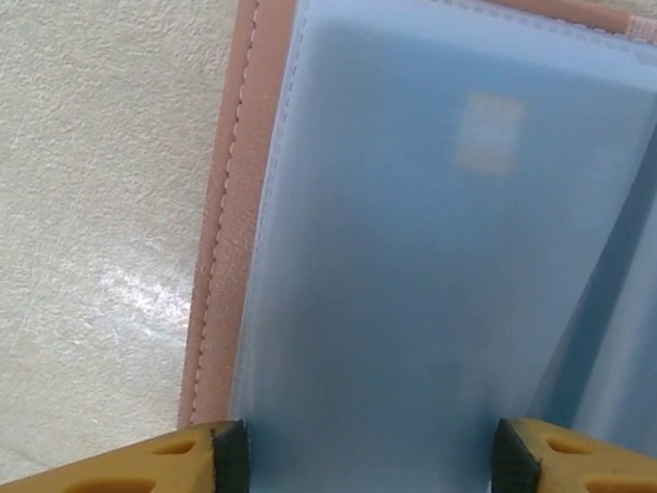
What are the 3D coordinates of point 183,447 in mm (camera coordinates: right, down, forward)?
(-21, 30, 83)

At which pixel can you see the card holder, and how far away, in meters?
(229, 207), 0.098 meters

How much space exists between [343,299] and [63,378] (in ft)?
0.206

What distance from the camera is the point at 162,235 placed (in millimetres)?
103

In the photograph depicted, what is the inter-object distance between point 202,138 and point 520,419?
0.071 metres

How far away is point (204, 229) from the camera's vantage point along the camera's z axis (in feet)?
0.330

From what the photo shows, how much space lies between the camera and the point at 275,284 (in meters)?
0.094

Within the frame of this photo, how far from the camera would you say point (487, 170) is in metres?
0.083

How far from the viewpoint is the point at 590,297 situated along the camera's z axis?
0.276ft

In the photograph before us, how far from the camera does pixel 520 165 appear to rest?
0.269ft

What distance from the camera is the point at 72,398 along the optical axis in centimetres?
11.5

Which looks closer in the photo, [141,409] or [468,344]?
[468,344]

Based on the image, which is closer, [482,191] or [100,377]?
[482,191]

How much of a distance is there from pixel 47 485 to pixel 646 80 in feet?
0.320

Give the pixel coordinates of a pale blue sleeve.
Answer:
[456,261]

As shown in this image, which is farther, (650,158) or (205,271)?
(205,271)

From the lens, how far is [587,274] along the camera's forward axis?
84mm

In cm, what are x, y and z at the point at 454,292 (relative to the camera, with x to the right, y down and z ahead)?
(2.0, 0.7, 8.8)
